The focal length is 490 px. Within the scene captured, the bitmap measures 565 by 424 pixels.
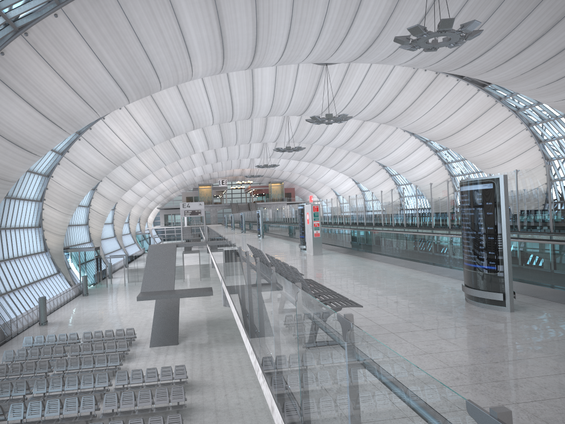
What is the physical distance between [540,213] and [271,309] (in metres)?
7.95

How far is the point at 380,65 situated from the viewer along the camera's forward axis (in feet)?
141

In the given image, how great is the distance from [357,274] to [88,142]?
3591cm

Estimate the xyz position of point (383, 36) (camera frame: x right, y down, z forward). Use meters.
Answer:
(6.19, -10.74, 29.91)

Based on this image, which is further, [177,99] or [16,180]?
[177,99]

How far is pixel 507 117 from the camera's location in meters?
47.3

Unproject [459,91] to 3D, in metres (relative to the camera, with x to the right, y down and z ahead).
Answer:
(16.56, -11.21, 45.69)

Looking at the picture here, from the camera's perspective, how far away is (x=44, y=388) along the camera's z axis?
1838 centimetres

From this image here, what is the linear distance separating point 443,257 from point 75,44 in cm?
2070

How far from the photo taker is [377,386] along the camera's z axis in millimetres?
1580

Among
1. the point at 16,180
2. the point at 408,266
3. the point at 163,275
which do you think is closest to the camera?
the point at 408,266

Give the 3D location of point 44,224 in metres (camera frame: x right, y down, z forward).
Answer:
(-21.04, 1.15, 43.23)

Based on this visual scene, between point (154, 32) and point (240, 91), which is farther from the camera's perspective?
point (240, 91)

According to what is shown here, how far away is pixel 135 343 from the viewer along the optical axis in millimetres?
26055

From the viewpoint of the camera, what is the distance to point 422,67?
3630 centimetres

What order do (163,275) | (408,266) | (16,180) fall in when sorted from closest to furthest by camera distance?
(408,266), (163,275), (16,180)

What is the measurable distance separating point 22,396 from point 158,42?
17.7 m

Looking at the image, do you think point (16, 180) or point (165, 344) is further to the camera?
point (16, 180)

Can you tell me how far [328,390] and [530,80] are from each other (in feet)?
124

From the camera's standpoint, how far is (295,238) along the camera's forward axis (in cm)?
2623

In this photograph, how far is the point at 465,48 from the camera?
31424mm

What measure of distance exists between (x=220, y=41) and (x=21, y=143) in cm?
1216

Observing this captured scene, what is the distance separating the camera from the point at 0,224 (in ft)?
112
